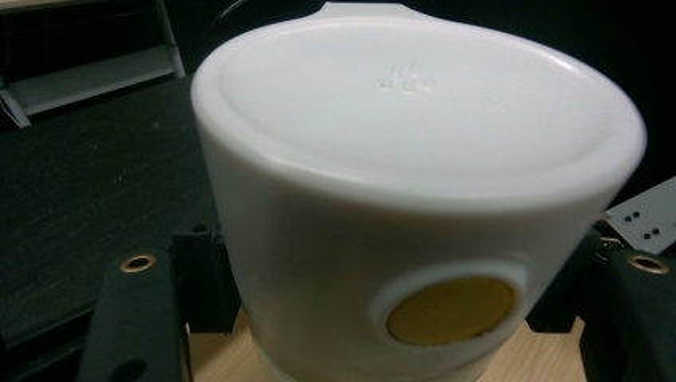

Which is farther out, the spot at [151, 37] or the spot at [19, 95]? Probably the spot at [151, 37].
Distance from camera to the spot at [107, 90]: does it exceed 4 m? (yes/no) No
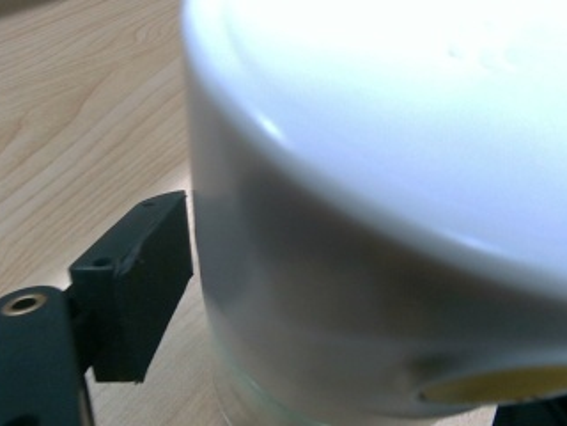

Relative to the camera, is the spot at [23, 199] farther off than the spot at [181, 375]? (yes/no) Yes
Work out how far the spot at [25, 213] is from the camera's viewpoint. Around 0.15 m.
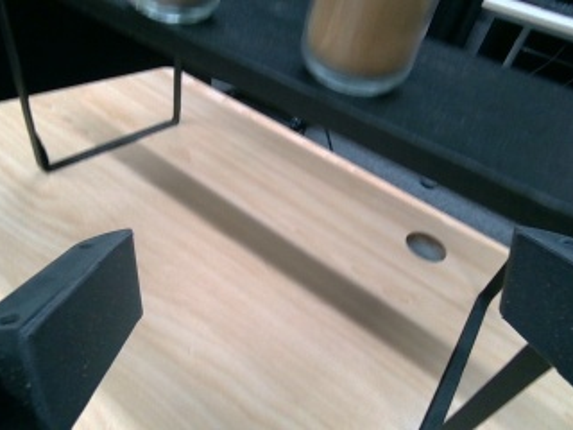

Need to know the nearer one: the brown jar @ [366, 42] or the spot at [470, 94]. That's the brown jar @ [366, 42].
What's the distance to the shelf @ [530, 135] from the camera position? Somewhere near 0.19 m.
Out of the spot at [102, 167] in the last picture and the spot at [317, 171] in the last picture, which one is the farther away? Probably the spot at [317, 171] in the last picture.
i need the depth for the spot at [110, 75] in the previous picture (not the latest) Approximately 0.20 m.
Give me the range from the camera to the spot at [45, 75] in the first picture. 1.53 m from the camera.
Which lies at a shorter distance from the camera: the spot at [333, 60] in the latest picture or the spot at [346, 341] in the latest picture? Pretty sure it's the spot at [333, 60] in the latest picture.
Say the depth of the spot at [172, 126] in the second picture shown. Its depth is about 0.18 m.
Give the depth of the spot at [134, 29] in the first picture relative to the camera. Roughly 1.69 m from the viewpoint.
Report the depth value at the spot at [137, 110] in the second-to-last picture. Depth: 0.19 m.
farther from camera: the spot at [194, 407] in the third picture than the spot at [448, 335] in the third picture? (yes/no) No
